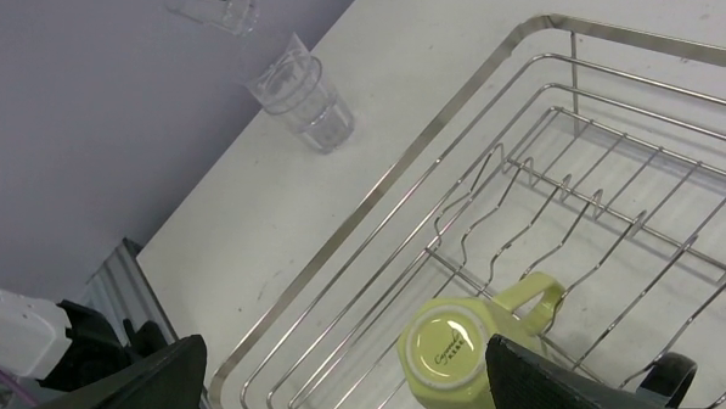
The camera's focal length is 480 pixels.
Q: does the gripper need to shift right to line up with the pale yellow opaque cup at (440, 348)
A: yes
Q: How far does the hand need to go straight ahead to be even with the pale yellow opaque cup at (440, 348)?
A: The axial distance from the jaws to the pale yellow opaque cup at (440, 348) is 0.054 metres.
